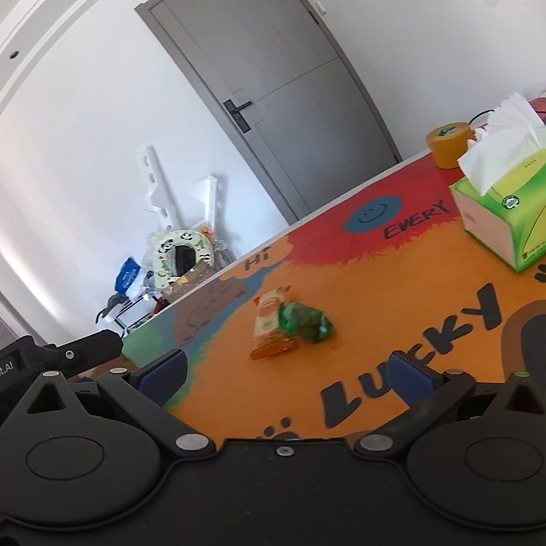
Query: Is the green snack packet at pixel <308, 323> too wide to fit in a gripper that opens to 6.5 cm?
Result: No
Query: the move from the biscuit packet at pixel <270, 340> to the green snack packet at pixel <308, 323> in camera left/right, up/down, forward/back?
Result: Right: 3.6 cm, then up: 2.1 cm, then back: 2.6 cm
